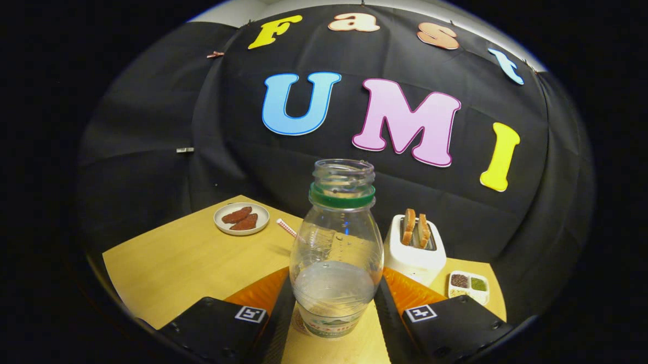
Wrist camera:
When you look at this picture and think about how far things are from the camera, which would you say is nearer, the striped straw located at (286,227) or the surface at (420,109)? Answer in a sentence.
I'd say the striped straw located at (286,227).
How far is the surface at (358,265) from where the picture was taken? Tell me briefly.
8.6 centimetres, roughly.
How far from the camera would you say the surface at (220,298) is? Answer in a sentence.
It's 24.2 centimetres away.
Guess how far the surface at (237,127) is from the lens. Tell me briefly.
Depth: 76.1 centimetres.
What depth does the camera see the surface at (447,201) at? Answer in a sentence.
The surface at (447,201) sits about 52.3 centimetres away.
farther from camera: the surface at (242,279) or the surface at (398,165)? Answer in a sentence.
The surface at (398,165) is further away.
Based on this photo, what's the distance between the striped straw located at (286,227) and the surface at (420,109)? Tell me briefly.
57.9 centimetres or so.
